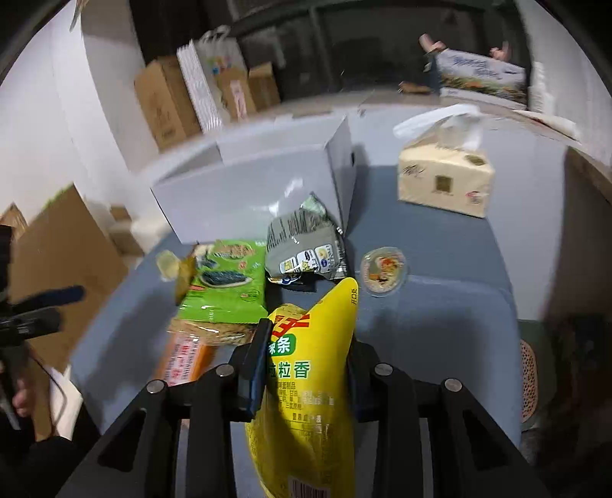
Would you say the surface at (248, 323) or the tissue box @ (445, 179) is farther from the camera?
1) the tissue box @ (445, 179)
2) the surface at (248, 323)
1)
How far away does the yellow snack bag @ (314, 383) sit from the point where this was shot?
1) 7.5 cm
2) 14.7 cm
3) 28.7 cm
1)
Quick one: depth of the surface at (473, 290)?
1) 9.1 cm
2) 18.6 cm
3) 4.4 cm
2)
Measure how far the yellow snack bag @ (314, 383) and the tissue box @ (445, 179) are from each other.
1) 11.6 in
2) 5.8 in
1)
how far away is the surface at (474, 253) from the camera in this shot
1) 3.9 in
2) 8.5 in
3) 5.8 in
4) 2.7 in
2)
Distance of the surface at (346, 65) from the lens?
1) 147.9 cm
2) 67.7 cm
2)
